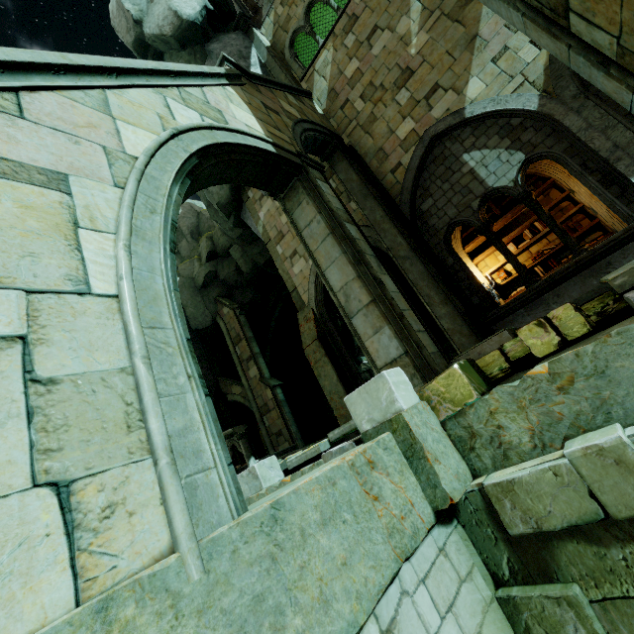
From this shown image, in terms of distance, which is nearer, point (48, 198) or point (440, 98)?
point (48, 198)

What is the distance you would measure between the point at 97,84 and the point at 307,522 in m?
4.24

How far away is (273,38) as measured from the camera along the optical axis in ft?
40.3

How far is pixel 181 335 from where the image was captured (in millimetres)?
2168

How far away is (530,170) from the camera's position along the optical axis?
9.62 m

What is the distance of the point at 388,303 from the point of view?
473 centimetres

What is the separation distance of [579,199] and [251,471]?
10.9 meters

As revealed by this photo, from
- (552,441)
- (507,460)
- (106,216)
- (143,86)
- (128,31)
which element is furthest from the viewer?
(128,31)

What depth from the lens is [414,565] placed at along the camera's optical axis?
2.20 m

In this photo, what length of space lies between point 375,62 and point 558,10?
7.08 m

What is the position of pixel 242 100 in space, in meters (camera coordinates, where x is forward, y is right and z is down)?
(5.86, -1.38, -4.00)

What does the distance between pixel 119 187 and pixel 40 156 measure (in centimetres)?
49

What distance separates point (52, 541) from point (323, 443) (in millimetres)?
4448

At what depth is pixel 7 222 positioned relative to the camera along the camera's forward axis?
5.92ft

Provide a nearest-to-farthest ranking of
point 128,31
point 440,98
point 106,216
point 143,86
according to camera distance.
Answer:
1. point 106,216
2. point 143,86
3. point 440,98
4. point 128,31

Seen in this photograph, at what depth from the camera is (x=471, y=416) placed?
2889mm

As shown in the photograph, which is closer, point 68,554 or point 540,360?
point 68,554

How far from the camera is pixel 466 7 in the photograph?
25.3ft

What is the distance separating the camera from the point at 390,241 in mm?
7961

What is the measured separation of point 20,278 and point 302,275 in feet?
32.2

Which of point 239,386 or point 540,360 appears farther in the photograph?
point 239,386

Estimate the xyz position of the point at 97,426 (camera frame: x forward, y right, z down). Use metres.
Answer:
(1.51, -1.05, 0.52)

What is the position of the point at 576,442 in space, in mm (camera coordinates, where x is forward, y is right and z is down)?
(2309, 1887, 913)
